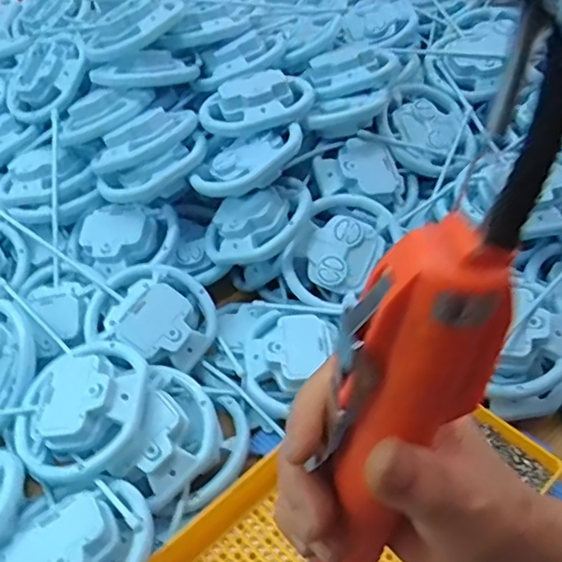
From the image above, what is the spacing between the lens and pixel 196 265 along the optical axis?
1.847 feet

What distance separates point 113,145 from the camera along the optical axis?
555 mm

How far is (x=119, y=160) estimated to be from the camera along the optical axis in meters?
0.546

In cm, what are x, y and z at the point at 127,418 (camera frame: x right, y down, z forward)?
(-10.4, 9.3, 41.6)

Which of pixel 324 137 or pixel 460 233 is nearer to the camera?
pixel 460 233

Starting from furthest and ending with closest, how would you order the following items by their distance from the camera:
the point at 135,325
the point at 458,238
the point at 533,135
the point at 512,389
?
the point at 135,325 → the point at 512,389 → the point at 458,238 → the point at 533,135

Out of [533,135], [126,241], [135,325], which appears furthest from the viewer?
[126,241]

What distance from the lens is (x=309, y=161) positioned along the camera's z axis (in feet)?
1.879

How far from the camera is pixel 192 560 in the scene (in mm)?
406

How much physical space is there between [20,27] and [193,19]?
31.5 centimetres

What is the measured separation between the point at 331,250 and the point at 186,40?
10.54 inches

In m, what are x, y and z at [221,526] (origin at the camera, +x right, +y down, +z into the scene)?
(-0.041, 0.167, 0.416)

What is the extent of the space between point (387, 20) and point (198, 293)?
380 mm

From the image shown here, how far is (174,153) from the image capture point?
1.826 ft

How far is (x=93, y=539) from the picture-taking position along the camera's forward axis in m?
0.366

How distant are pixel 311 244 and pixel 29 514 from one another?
29.7 cm

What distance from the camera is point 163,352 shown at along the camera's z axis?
19.14 inches

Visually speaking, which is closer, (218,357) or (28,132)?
(218,357)

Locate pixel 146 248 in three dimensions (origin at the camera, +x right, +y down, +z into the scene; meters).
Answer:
(-0.120, -0.029, 0.550)

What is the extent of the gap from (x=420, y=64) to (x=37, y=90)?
39.9 cm

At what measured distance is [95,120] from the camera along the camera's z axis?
58.8 centimetres

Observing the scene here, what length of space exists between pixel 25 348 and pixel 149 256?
0.134 m

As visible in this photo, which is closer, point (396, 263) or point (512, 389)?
point (396, 263)
